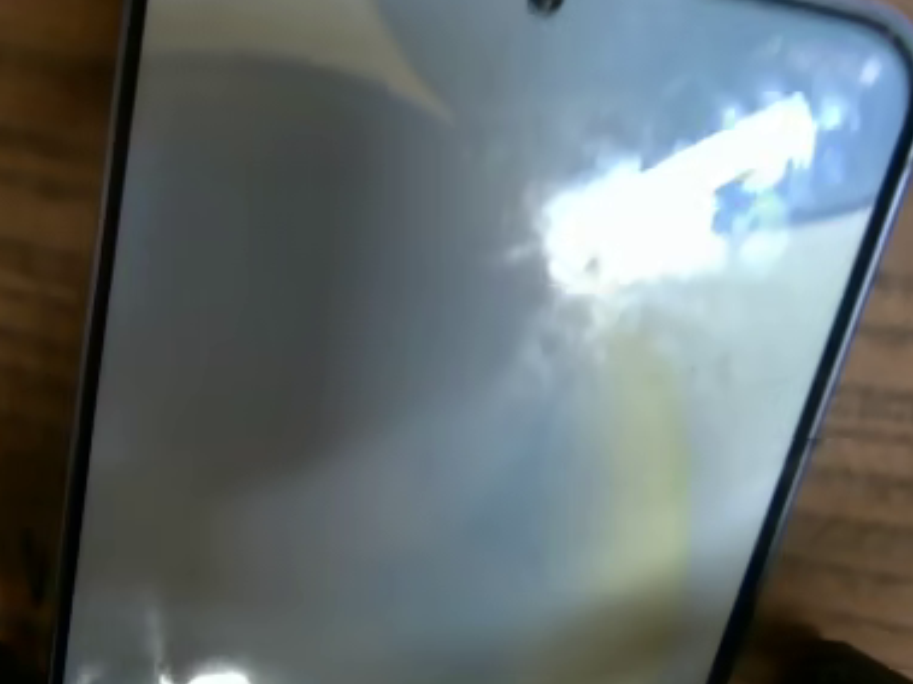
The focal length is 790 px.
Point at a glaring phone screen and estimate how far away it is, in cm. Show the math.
Location: (437, 386)
Opposite edges: (85, 374), (809, 452)
Apparent size = √((809 - 85)² + (452 - 374)²) = 728 px
Actual size ≈ 7.4 cm
Distance from the camera = focal length · actual size / apparent size = 790 · 7.4 / 728 = 8.0 cm
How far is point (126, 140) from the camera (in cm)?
7.3
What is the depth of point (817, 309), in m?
0.076
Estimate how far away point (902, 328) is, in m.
0.087
